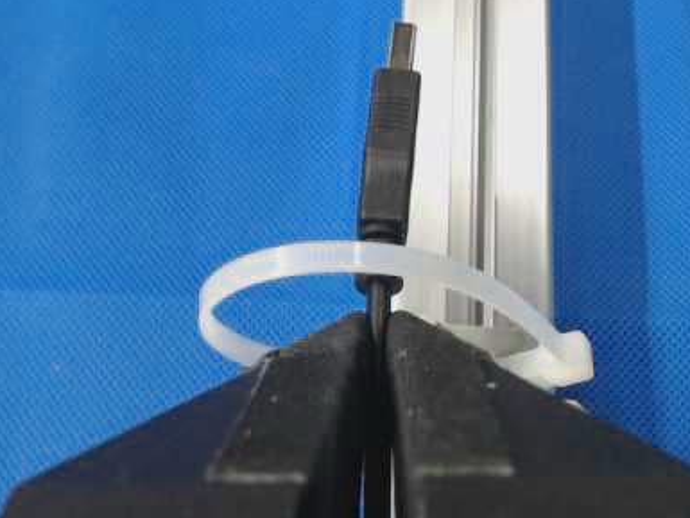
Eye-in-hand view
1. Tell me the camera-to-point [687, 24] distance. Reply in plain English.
It's about 0.268 meters away.
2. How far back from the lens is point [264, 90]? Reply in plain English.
Approximately 0.268 meters.
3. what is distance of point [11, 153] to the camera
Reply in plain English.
Maybe 0.266 meters.
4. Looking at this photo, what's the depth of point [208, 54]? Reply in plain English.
Close to 0.273 meters.
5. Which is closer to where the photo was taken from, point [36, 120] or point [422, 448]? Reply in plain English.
Should be point [422, 448].
